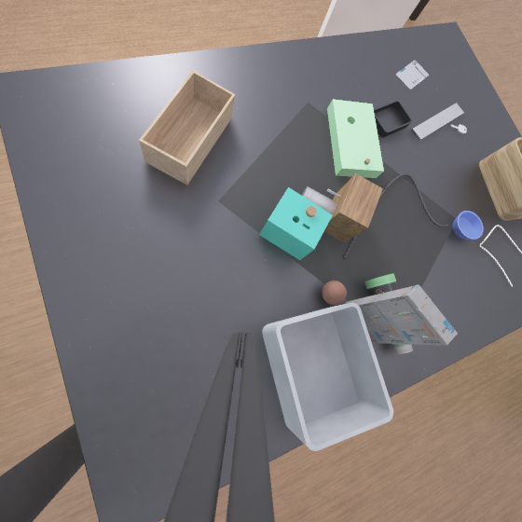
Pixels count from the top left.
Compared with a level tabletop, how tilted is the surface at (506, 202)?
about 90°

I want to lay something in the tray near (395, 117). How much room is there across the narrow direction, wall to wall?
about 2 inches

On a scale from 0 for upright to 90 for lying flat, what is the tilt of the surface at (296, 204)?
about 90°

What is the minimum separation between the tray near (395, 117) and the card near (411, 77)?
about 3 inches

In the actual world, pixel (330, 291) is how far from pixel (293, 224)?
about 5 inches

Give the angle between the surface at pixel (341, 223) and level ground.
about 90°

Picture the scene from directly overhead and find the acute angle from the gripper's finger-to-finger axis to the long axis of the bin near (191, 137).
about 64°

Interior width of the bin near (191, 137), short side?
about 3 inches

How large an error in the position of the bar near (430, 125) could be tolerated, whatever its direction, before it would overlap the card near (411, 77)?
about 3 inches

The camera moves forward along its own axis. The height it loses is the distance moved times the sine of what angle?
about 71°

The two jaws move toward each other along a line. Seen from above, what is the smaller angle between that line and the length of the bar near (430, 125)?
about 35°

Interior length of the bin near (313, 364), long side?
about 6 inches

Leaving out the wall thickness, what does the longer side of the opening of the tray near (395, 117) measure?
about 3 inches

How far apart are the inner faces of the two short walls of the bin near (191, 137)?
about 7 inches

